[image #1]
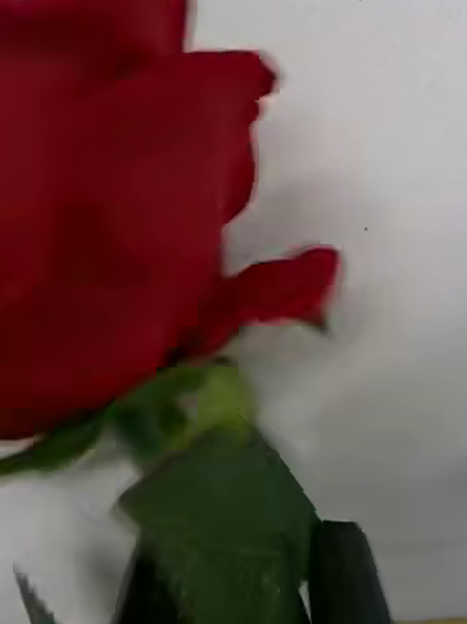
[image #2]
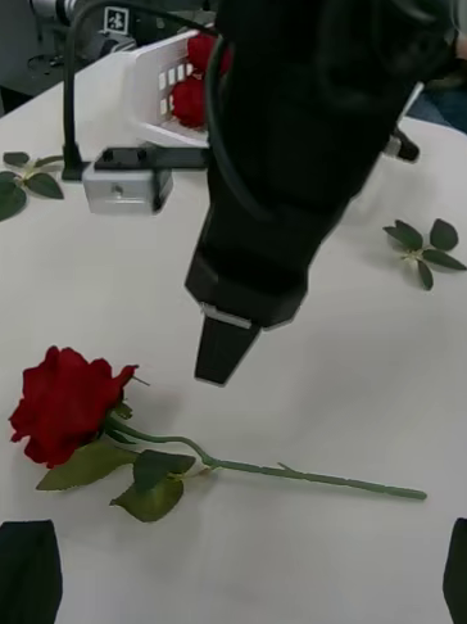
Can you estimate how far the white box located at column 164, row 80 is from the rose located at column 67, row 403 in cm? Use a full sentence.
The actual distance between the rose located at column 67, row 403 and the white box located at column 164, row 80 is close to 57.1 centimetres.

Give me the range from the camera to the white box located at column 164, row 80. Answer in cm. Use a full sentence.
Relative to the camera, the white box located at column 164, row 80 sits at a depth of 74.2 centimetres.

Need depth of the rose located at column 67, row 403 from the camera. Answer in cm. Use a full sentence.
Measured from the camera, the rose located at column 67, row 403 is 34.5 centimetres away.

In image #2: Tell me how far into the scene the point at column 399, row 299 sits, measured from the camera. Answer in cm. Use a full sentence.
The point at column 399, row 299 sits 55.2 centimetres from the camera.

